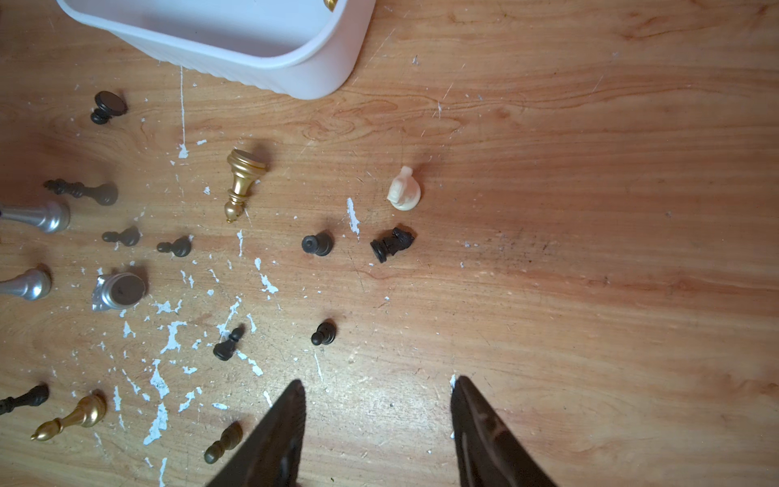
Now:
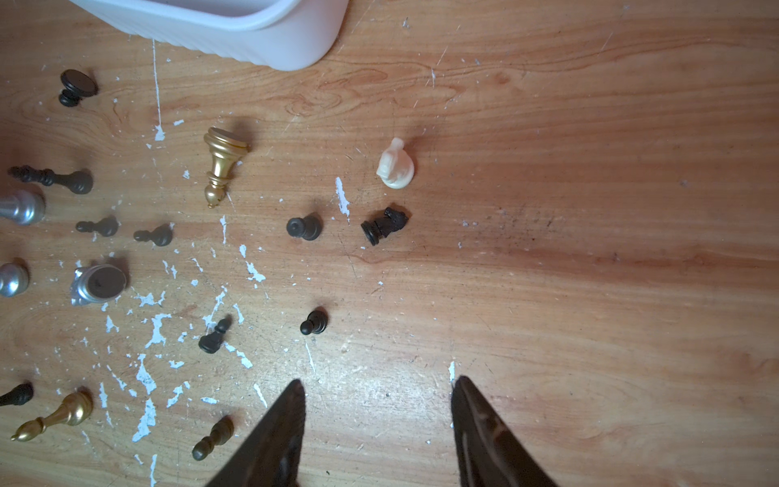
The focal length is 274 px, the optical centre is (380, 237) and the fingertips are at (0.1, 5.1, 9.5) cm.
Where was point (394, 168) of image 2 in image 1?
[403, 194]
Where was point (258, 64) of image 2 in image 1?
[278, 92]
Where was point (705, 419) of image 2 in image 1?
[690, 436]
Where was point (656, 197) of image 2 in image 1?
[643, 226]
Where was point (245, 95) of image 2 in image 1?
[265, 119]
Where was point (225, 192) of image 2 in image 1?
[243, 208]
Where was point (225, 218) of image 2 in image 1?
[242, 233]
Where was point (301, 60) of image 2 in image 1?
[319, 91]
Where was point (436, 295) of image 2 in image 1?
[439, 311]
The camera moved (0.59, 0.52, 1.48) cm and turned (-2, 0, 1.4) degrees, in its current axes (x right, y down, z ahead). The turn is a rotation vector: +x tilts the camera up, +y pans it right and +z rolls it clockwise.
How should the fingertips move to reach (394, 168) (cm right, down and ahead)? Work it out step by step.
In image 1: (403, 194)
Lens distortion: small, but non-square pixels can throw off triangulation
Estimated depth ≈ 17.0 cm
Right of the camera ≈ 0.8 cm
Down from the camera ≈ -4.0 cm
From the fingertips = (right, down, depth) - fingertips = (0.8, -4.0, 17.0) - (0.1, 5.1, 9.5) = (0.7, -9.1, 7.5) cm
Between the fingers? no
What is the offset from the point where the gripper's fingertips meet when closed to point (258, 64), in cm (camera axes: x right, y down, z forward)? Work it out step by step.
In image 1: (278, 92)
Lens distortion: small
Corrected for the turn = (278, 92) rotated by (2, 0, -1.4) degrees = (272, 82)
Parallax in y = 82 - 64 = 18 px
Pixels from centre = 82 - 237 = -155 px
Depth = (focal length · move down - pixels from centre · move ahead) / parallax = (274 · 0.52 - (-155) · 1.48) / 18 = (142.48 - (-229.4)) / 18 = 371.88 / 18 = 20.7 cm
Right of the camera ≈ -9.2 cm
Down from the camera ≈ -12.3 cm
From the fingertips = (right, down, depth) - fingertips = (-9.2, -12.3, 20.7) - (0.1, 5.1, 9.5) = (-9.3, -17.4, 11.2) cm
Between the fingers? no
